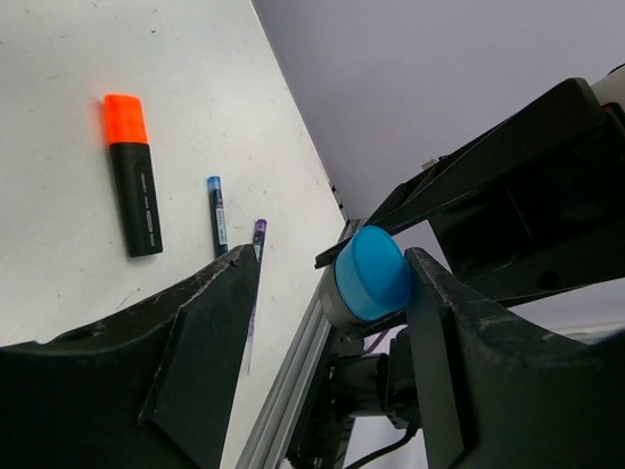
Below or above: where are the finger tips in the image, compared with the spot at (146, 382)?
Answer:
above
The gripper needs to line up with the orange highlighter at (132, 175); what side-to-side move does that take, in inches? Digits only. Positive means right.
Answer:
-5.1
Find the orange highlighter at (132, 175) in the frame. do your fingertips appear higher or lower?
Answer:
lower
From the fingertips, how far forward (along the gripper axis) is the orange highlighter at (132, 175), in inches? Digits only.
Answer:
4.3
